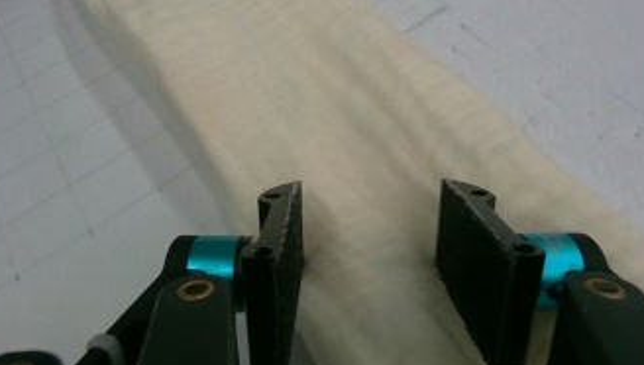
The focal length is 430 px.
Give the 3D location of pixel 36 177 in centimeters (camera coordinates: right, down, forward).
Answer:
(-9.5, -0.1, 14.3)

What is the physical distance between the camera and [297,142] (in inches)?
5.37

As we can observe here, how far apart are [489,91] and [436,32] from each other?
0.03 m

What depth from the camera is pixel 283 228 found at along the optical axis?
3.09 inches

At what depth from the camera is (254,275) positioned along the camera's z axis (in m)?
0.07

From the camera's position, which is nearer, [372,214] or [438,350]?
[438,350]

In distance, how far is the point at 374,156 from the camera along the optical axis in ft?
0.43

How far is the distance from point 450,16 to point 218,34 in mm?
87

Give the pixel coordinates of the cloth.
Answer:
(354, 144)

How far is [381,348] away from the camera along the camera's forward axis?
0.10 metres

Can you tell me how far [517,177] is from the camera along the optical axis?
109 millimetres

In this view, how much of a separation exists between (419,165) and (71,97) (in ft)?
0.42

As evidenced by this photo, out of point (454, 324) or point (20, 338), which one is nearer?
point (454, 324)

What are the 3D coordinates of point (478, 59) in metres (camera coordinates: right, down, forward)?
(0.053, -0.041, 0.144)

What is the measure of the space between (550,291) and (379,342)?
0.05 metres

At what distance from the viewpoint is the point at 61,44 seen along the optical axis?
0.579 ft

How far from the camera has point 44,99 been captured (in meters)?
0.16
